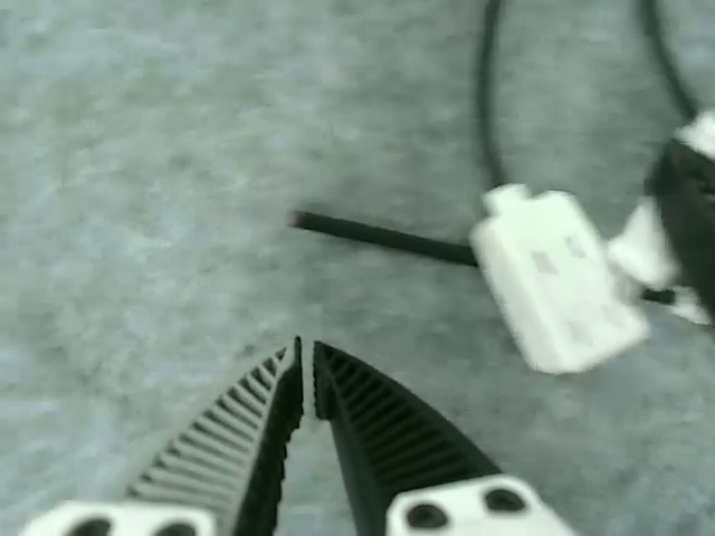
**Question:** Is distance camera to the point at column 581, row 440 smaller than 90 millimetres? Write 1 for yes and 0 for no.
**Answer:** 0

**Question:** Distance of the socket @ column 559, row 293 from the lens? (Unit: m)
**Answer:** 0.14 metres

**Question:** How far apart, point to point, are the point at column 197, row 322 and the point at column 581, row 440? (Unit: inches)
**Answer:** 5 inches

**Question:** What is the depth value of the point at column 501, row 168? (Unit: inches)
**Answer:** 7 inches

